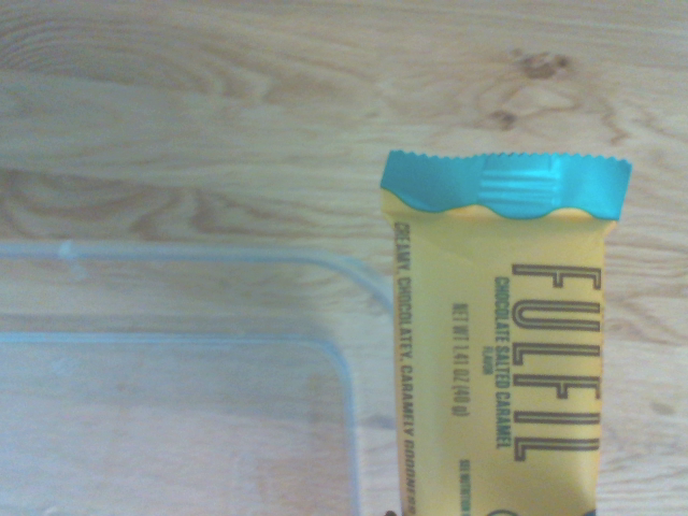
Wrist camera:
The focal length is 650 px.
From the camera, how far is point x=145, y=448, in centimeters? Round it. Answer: 26
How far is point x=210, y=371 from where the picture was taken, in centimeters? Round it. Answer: 28
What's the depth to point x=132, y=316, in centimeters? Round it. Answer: 28
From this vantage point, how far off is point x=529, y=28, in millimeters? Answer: 347
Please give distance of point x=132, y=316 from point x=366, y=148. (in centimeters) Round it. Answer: 13
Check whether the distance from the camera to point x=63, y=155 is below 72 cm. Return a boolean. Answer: true
